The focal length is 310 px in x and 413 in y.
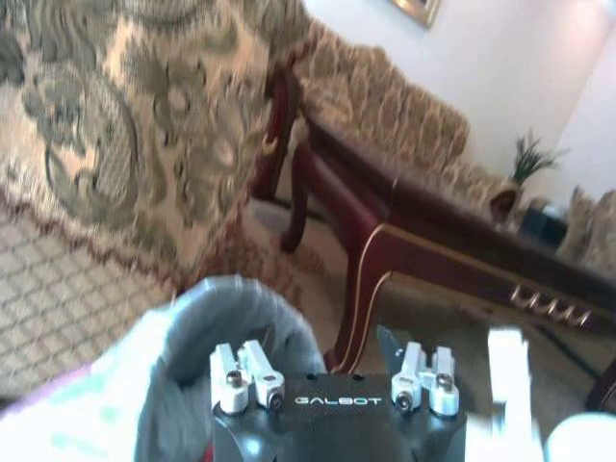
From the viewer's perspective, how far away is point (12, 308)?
0.452 m

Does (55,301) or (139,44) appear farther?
(55,301)

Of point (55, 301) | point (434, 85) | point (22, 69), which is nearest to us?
point (22, 69)

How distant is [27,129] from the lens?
10.65 inches

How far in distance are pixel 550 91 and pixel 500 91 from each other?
635 millimetres

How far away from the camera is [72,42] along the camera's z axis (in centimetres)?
27.0

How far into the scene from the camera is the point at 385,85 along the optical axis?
100.80 inches

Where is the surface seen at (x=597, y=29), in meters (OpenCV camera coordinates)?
(2.924, -1.575, 3.219)

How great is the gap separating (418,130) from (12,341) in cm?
274.8

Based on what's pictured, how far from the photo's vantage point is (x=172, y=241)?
348mm

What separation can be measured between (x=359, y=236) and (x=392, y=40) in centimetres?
236.7

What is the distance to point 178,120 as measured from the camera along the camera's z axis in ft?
1.045

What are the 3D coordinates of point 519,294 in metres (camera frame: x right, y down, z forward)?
(0.710, 0.156, 1.069)

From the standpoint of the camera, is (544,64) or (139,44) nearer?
(139,44)

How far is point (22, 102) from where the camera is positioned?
26.9 centimetres

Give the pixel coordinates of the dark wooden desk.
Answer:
(451,242)

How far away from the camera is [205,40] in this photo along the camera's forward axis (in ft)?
1.037

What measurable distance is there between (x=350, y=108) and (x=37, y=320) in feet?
7.096

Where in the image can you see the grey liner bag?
(227, 328)
